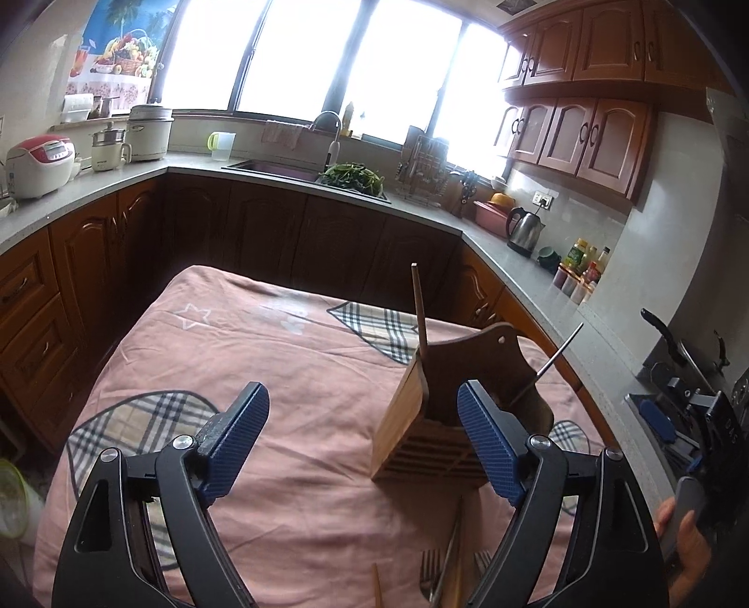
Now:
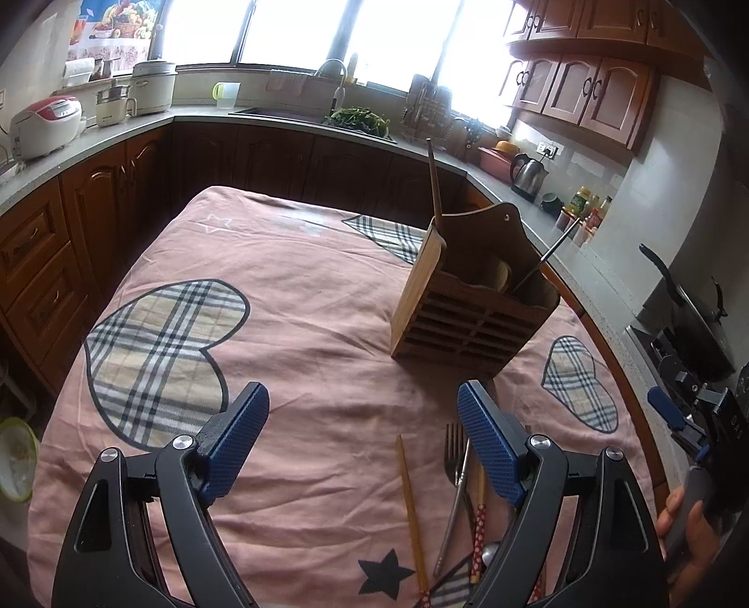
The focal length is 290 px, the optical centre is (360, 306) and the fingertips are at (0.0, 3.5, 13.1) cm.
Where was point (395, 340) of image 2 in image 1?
[375, 464]
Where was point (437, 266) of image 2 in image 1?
[419, 415]
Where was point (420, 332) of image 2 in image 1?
[401, 464]
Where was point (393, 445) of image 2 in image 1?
[368, 570]
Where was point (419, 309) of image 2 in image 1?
[399, 447]
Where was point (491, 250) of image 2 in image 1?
[482, 373]
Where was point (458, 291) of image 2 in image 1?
[441, 434]
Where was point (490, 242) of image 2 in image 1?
[482, 365]
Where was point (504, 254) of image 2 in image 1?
[497, 376]
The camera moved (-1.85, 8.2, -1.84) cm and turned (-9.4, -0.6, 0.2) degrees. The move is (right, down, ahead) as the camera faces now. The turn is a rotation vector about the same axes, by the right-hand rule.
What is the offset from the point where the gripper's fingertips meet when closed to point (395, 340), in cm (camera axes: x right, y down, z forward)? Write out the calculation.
Same point in image 1: (375, 464)
Lens distortion: too large to triangulate
Estimated depth ≈ 30.8 cm
Right of the camera = (x - centre x) · depth / focal length = (395 - 360) · 30.8 / 290 = 3.7 cm
Down from the camera = (y - centre y) · depth / focal length = (340 - 306) · 30.8 / 290 = 3.6 cm
Offset = (right, down, depth) - fingertips = (3.7, 3.6, 30.8) - (0.0, 3.5, 13.1) = (3.7, 0.1, 17.7) cm
If I closed now, would that point be between the fingertips? no
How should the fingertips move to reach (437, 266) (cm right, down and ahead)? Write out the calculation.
Same point in image 1: (419, 415)
Lens distortion: too large to triangulate
Estimated depth ≈ 23.2 cm
Right of the camera ≈ 6.4 cm
Down from the camera ≈ -3.4 cm
Offset = (right, down, depth) - fingertips = (6.4, -3.4, 23.2) - (0.0, 3.5, 13.1) = (6.4, -6.9, 10.1) cm
If I closed now, would that point be between the fingertips? no
